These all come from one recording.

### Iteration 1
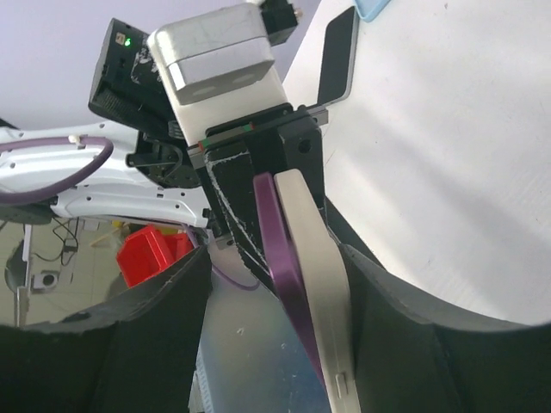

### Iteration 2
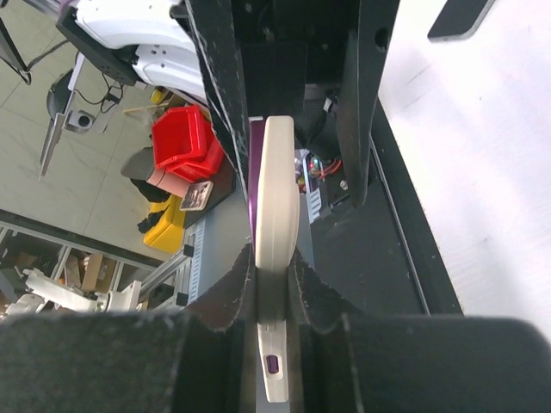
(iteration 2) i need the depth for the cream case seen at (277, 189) ~3.9 inches

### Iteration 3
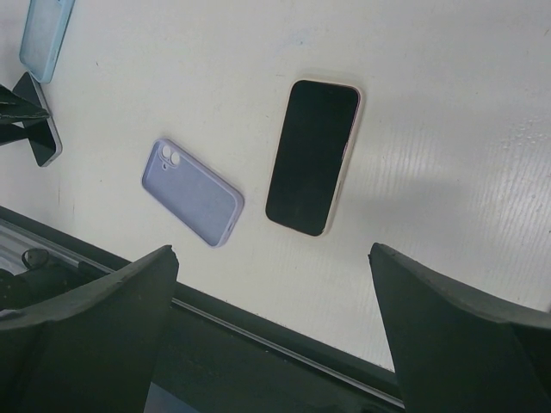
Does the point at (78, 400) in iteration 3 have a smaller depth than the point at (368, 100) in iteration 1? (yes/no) Yes

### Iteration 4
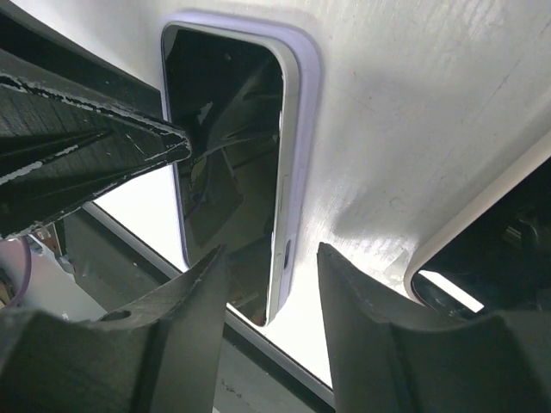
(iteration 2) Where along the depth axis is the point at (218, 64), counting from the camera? ~6.0 inches

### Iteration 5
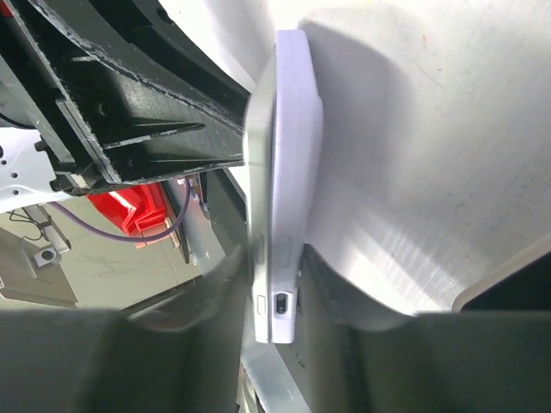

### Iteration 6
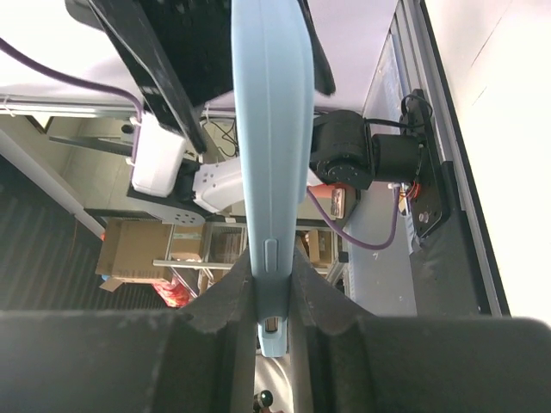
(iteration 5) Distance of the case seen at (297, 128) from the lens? ~3.7 inches
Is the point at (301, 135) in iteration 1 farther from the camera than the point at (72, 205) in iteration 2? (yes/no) No
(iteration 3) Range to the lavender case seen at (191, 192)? ~16.4 inches
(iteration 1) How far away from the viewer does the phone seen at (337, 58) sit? ~20.3 inches
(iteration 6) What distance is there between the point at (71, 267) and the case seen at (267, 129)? ~147.3 inches
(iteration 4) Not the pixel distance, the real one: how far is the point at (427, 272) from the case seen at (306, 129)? ~2.9 inches
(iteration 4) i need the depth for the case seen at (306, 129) ~5.4 inches
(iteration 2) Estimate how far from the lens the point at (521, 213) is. ~11.7 inches
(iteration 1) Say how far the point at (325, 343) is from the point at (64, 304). ~126.9 inches
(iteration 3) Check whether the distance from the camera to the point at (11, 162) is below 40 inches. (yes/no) Yes
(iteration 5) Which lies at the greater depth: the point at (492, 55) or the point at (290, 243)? The point at (290, 243)
